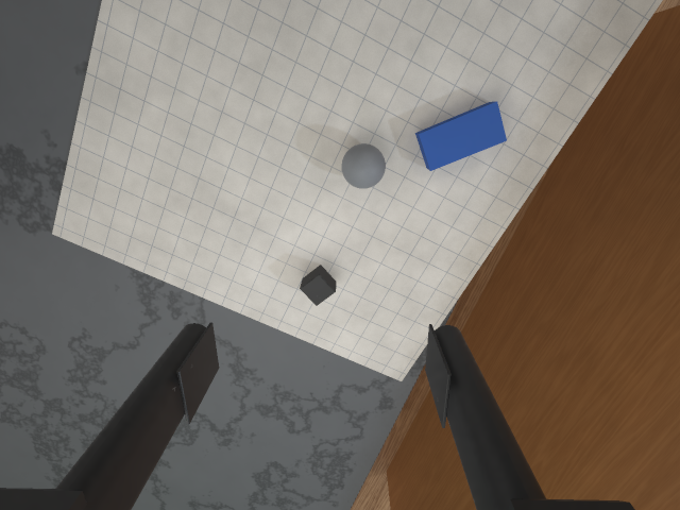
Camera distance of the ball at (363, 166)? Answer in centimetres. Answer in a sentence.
The z-distance from the camera to the ball at (363, 166) is 33.9 centimetres.

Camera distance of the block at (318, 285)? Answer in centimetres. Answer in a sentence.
The z-distance from the camera to the block at (318, 285) is 39.9 centimetres.

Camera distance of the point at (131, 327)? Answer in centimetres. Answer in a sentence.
The z-distance from the camera to the point at (131, 327) is 46.0 centimetres.

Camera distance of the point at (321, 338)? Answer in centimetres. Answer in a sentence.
The z-distance from the camera to the point at (321, 338) is 45.6 centimetres.

